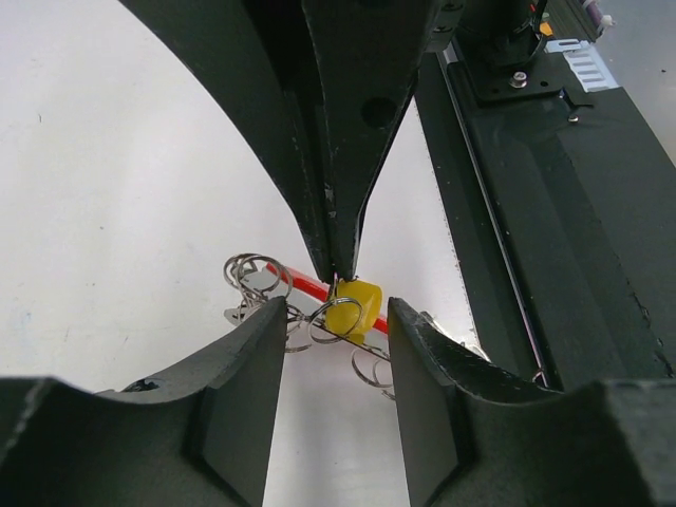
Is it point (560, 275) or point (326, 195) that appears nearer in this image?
point (326, 195)

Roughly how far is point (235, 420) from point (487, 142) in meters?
0.302

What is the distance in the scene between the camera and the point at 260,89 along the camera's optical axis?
0.087 meters

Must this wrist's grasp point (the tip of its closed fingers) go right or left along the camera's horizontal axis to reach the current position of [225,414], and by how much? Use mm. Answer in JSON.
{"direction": "left", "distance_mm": 19}

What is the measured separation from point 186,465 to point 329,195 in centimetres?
7.7

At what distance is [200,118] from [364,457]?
11.89 inches

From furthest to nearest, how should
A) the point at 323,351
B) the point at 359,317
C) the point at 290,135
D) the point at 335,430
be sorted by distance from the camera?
1. the point at 323,351
2. the point at 335,430
3. the point at 359,317
4. the point at 290,135

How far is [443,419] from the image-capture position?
6.9 centimetres

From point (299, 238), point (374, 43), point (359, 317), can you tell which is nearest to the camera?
point (374, 43)

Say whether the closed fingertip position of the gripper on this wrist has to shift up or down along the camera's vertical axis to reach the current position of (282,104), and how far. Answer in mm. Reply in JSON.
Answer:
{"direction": "up", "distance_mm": 51}

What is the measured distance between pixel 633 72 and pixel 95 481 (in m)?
0.442

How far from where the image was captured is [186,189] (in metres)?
0.325

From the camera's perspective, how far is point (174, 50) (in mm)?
78

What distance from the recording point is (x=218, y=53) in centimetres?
7.8

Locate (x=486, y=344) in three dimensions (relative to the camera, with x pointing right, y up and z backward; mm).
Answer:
(89, -51, -250)

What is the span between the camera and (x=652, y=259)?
26.0 centimetres

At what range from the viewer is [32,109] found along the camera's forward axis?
0.391 meters

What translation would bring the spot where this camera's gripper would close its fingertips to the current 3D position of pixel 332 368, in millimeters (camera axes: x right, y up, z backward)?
(-3, -48, -99)

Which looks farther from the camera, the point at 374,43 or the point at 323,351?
the point at 323,351

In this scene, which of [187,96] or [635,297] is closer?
[635,297]

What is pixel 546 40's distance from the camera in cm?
34.3

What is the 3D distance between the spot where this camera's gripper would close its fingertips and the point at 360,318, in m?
0.017

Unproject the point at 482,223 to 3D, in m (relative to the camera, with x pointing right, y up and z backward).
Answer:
(0.101, 0.026, -0.293)

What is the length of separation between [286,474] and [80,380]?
145mm

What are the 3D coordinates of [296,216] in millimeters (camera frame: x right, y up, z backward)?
(-13, 13, -125)

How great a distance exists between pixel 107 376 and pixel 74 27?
407mm

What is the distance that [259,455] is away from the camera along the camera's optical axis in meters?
0.103
